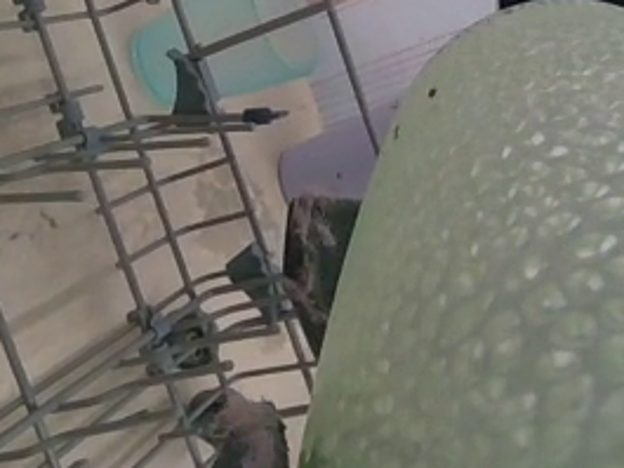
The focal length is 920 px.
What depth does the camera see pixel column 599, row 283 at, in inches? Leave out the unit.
3.0
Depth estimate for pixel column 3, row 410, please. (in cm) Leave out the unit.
40.8
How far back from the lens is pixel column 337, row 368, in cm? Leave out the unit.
9.9
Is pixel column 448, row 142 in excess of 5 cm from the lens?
Yes.
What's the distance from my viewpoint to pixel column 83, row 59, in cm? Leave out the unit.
51.9
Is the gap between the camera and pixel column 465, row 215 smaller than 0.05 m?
No.
